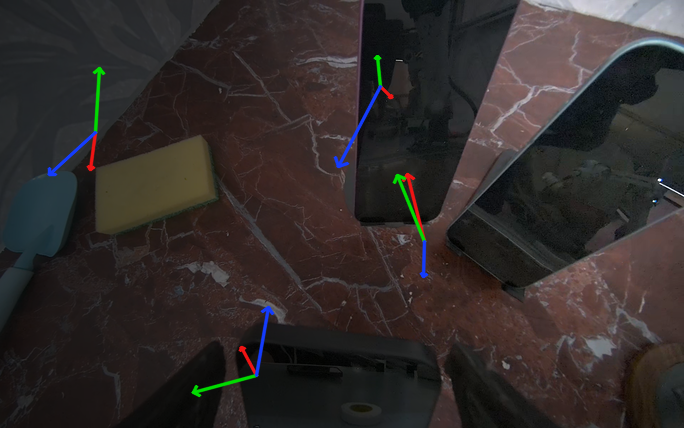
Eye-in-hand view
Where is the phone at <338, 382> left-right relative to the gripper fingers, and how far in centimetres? right: 0.3
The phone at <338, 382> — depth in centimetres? 8.2
